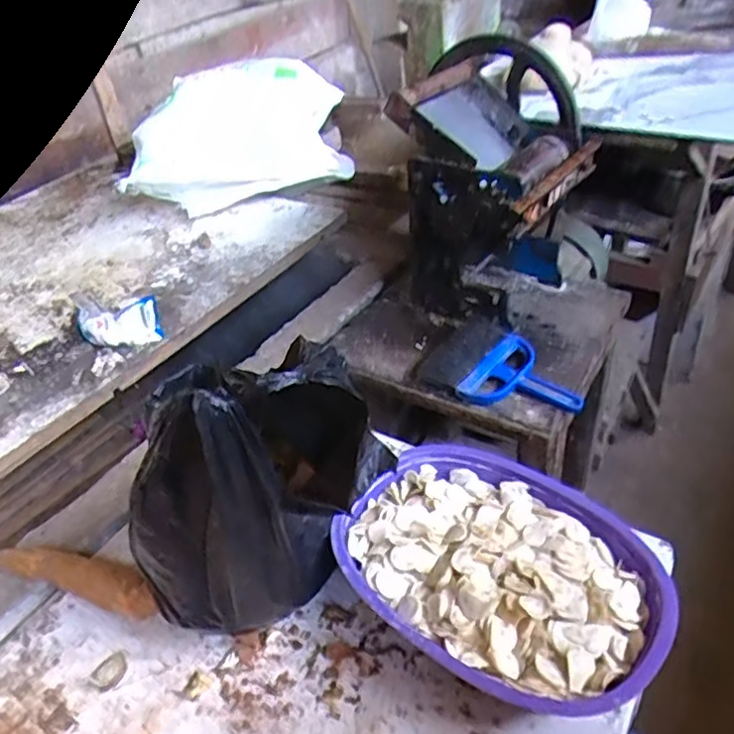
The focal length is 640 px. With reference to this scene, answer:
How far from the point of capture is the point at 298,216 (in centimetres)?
129.8

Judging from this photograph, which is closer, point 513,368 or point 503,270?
point 513,368

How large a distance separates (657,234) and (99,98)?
1447 millimetres

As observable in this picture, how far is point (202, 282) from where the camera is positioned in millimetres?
1125

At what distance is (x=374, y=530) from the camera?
0.63 meters

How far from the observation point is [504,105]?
90.0 centimetres

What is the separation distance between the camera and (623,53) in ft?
3.57

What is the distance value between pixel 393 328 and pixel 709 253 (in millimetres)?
742

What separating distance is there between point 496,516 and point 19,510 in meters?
1.37

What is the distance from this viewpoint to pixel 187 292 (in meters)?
1.10

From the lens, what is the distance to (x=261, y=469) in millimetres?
456

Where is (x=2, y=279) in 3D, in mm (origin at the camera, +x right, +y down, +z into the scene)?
(-687, -165, 1205)

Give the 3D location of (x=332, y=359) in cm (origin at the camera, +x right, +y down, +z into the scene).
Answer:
(-2.6, -0.6, 48.1)

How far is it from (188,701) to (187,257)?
828 mm

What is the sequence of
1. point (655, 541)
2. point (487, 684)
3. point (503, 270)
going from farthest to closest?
point (503, 270), point (655, 541), point (487, 684)

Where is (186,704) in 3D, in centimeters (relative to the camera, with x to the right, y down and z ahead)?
(-16.0, 30.1, 57.0)

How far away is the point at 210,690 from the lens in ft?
1.90

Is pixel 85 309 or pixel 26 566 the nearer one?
pixel 26 566

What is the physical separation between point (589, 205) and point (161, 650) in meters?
1.16

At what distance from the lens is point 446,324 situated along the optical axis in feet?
3.24

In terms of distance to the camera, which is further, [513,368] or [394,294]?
[394,294]

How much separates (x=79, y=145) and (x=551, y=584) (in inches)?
64.85

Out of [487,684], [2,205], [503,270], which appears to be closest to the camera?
[487,684]
